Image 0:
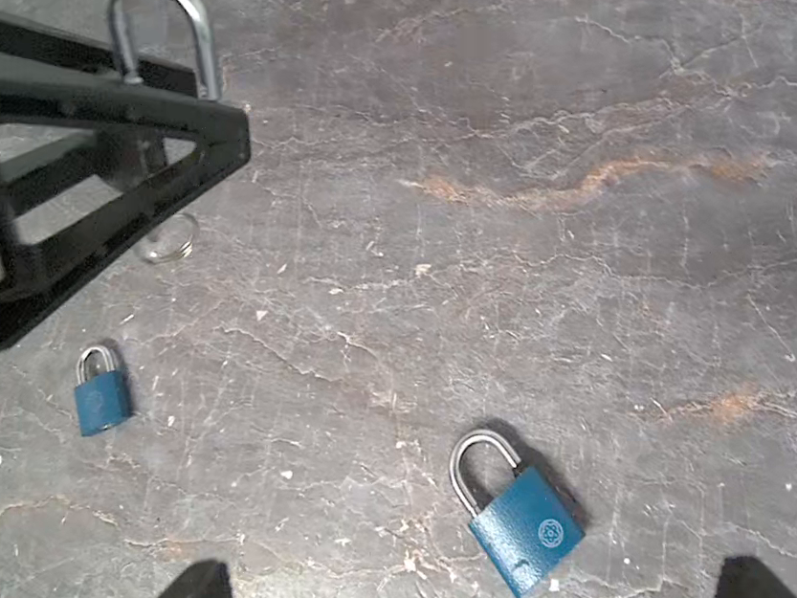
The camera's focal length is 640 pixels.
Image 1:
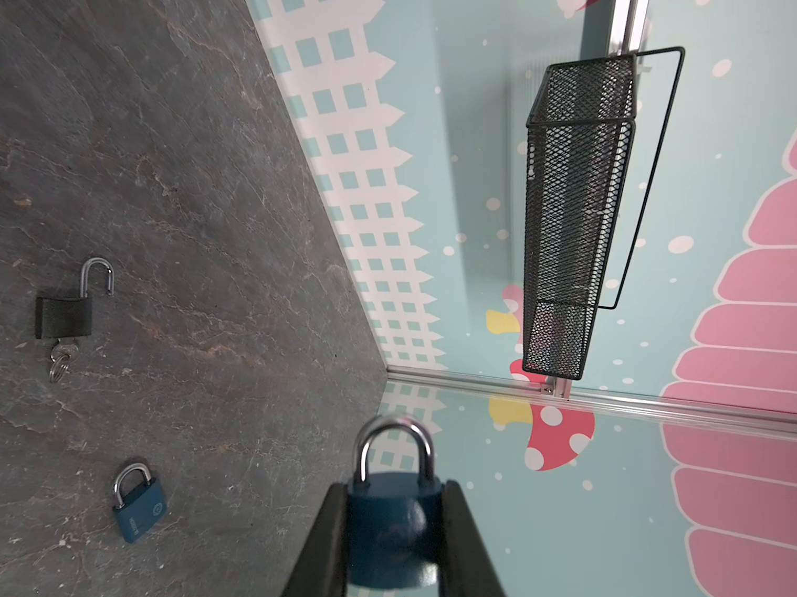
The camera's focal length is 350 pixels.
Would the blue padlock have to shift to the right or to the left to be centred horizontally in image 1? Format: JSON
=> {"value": "right"}
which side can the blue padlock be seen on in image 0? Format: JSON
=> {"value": "right"}
